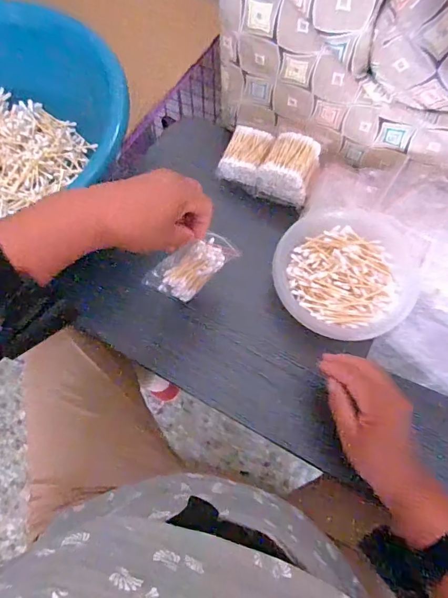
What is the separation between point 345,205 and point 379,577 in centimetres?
42.6

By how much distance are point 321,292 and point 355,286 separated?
0.139 feet

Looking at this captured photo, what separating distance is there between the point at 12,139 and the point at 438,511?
721 mm

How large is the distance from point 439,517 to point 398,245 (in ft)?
1.017

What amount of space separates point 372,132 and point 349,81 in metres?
0.079

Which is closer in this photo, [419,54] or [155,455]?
[419,54]

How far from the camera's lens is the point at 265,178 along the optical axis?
0.546 m

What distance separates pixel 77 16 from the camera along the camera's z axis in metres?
0.910

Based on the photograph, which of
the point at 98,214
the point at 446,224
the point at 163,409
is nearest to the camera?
the point at 98,214

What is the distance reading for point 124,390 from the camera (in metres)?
0.539

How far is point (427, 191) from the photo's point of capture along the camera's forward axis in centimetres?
52.3

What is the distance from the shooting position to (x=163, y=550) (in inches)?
10.16

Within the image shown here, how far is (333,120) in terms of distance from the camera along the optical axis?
544 mm

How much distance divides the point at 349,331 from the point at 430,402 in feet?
0.421

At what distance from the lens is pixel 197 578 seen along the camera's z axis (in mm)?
244

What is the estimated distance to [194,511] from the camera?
0.973 ft

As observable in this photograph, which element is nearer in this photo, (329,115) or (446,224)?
(446,224)

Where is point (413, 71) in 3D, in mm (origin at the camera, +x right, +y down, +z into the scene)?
(215, -257, 455)

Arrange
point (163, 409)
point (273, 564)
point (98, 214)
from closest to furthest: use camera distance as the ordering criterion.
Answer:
point (273, 564), point (98, 214), point (163, 409)

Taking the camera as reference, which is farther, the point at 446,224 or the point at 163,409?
the point at 163,409

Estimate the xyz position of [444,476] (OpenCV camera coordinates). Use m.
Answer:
(0.248, 0.200, 0.453)

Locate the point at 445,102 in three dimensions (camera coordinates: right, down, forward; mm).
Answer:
(260, -230, 471)

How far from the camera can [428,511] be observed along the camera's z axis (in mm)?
429
